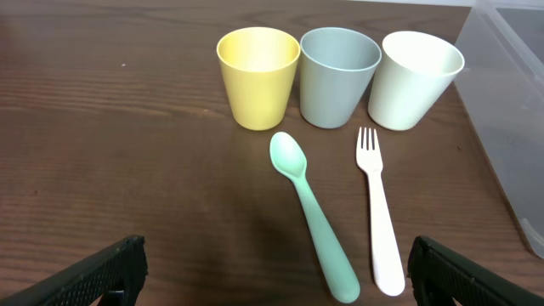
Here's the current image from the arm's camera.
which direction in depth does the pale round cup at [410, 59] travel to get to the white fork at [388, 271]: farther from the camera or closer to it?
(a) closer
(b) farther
a
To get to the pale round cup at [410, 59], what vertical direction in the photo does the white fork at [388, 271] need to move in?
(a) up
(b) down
a
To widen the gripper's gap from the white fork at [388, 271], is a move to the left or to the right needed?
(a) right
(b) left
b
